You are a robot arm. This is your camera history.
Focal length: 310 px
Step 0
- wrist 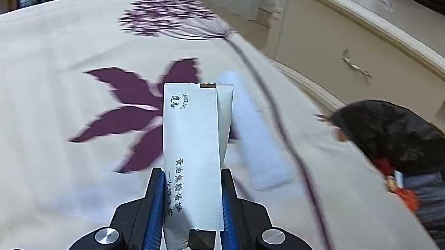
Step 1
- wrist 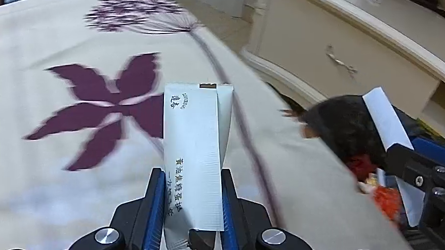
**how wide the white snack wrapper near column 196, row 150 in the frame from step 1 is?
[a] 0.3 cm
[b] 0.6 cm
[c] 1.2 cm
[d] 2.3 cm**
d

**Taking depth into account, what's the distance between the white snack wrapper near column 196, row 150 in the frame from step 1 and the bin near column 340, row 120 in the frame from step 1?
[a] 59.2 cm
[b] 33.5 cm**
b

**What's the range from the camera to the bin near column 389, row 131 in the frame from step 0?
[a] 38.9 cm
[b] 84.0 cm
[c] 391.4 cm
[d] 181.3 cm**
a

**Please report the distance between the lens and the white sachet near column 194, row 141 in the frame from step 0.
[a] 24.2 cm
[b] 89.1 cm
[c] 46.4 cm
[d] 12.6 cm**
d

